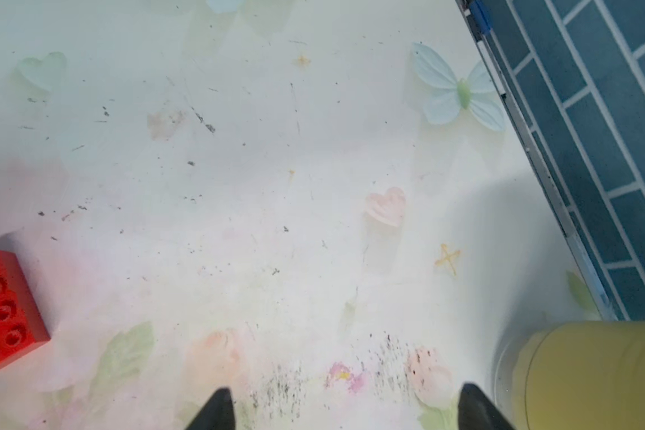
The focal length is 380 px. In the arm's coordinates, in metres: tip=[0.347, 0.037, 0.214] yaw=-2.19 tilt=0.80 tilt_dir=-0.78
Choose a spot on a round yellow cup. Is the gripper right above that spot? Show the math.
Round yellow cup: at (611, 397)
Spot straight below the gripper: (295, 348)
Error right in the picture ≈ 0.174 m
Error up in the picture ≈ -0.018 m
Picture right, in the arm's axes = (cos(yaw), sin(yaw)) = (cos(-2.19), sin(-2.19)) = (-0.580, -0.814)
Picture up, in the arm's axes = (-sin(yaw), cos(yaw)) = (0.814, -0.580)
Move = error right × picture right + error up × picture up = 0.174 × (-0.580, -0.814) + (-0.018) × (0.814, -0.580) = (-0.116, -0.131) m
Target = tip + move = (0.347, 0.037) + (-0.116, -0.131) = (0.231, -0.094) m
Distance to move = √((-0.116)² + (-0.131)²) = 0.175 m
Lined up (within 0.02 m)? 0.175 ≥ 0.02, so no
